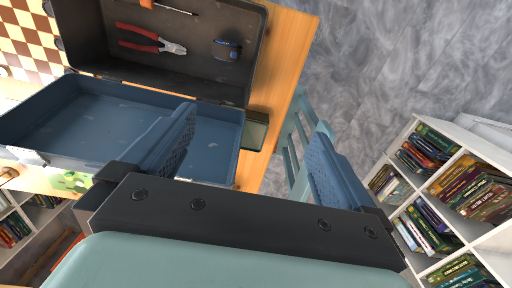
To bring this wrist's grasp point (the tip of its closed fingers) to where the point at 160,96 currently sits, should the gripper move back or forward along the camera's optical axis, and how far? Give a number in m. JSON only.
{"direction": "forward", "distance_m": 0.282}

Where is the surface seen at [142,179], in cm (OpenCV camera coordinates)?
(-3.8, 1.2, 6.2)

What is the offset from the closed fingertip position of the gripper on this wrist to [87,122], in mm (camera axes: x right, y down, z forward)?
(-355, -36, 240)

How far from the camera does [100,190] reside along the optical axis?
0.07 metres

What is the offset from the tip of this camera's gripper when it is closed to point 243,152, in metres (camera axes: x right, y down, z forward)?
(-0.044, 0.041, 0.527)

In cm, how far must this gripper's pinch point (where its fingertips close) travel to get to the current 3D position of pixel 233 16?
42.3

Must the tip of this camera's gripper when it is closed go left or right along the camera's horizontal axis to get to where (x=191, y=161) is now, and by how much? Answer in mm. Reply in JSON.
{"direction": "left", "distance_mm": 134}

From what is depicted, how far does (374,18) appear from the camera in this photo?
3.490 feet

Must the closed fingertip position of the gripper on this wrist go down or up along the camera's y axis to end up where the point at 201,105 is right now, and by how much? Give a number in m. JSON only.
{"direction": "up", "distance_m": 0.083}

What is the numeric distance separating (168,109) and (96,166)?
21.3 centimetres

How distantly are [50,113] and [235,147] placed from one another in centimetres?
38.6

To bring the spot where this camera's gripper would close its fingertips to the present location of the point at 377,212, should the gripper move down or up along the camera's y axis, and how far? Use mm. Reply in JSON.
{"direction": "down", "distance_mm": 42}

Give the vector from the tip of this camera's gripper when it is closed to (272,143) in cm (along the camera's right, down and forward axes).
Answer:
(6.0, 0.8, 50.2)

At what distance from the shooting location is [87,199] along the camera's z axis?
0.205 feet

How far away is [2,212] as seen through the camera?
4.435ft

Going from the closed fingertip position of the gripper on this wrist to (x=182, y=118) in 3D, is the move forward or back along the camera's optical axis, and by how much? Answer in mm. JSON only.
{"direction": "back", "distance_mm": 35}

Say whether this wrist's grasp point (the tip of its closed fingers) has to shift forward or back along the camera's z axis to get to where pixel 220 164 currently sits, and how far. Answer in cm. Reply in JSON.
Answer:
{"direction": "forward", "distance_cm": 24.6}

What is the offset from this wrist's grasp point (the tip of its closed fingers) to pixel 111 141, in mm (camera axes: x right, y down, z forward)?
(-292, 4, 224)

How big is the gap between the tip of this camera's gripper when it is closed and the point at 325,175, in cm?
6.4

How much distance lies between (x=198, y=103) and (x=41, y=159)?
0.28 meters
